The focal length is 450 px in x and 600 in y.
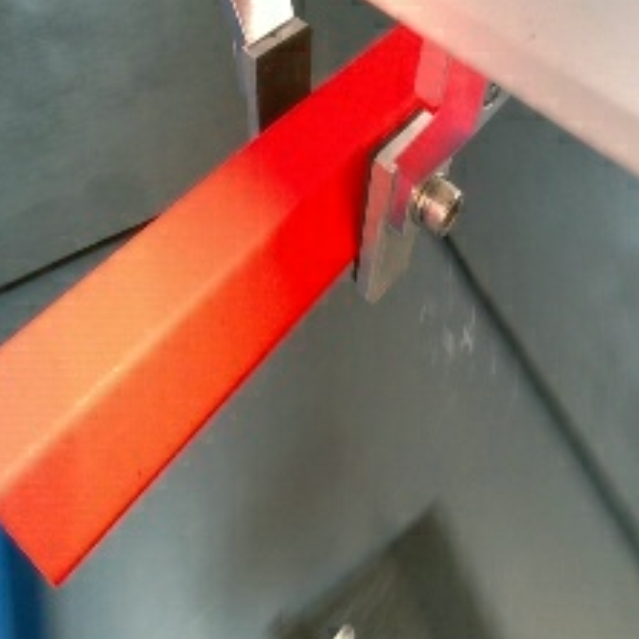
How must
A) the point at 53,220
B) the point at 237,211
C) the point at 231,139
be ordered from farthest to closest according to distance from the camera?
the point at 231,139
the point at 53,220
the point at 237,211

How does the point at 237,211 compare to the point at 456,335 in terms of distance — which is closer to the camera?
the point at 237,211

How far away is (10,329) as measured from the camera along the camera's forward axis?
0.32 metres

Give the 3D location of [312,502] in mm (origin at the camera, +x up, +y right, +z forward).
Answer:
(-88, -5, 292)

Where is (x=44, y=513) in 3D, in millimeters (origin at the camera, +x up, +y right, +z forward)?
(-29, -55, 88)

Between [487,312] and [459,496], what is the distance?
4.57 inches

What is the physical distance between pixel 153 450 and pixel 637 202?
12.90 inches

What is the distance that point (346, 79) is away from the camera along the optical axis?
0.14 m

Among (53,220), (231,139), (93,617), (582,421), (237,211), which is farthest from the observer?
(231,139)

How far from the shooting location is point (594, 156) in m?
0.32

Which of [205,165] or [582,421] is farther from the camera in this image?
[205,165]

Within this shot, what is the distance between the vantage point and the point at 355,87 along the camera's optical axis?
0.14 metres

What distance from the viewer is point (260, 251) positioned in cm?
10.9

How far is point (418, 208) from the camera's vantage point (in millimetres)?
116

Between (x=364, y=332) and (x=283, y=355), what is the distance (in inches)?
2.47

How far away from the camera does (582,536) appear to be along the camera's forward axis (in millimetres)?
298

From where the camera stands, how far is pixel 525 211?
34.2 centimetres

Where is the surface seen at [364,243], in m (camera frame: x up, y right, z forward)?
(0.017, 0.013, 0.131)

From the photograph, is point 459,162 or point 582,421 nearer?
point 582,421

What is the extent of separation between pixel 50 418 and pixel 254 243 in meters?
0.05

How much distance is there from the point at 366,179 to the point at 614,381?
25.6cm

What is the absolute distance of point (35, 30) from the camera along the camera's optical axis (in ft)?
1.00
